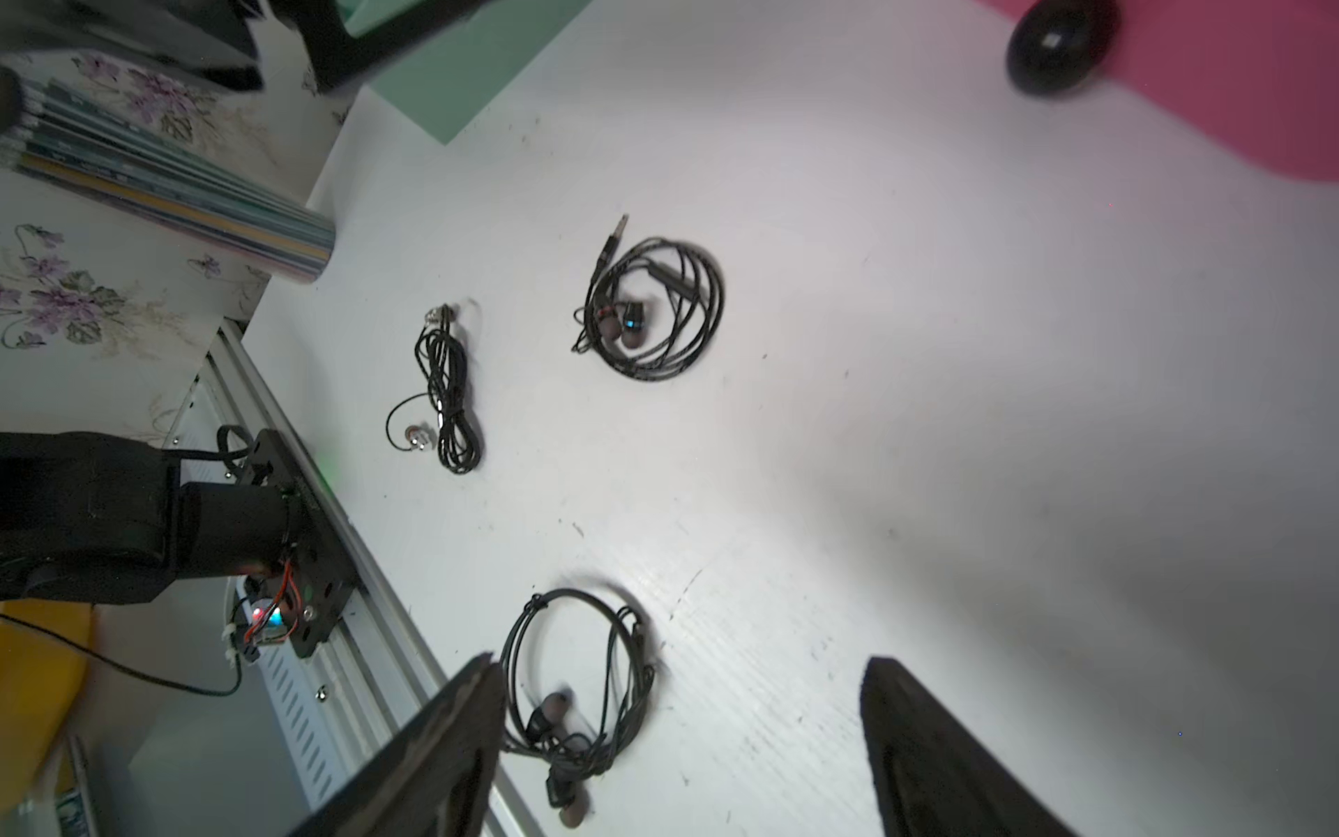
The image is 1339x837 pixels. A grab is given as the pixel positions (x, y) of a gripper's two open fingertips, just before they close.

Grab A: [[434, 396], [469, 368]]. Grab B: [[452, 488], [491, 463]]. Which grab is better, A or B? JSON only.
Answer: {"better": "A", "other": "slips"}

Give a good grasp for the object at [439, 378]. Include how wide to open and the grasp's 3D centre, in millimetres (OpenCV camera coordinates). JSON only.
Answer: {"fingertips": [[423, 425], [480, 340]], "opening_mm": 68, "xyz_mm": [-146, -20, 310]}

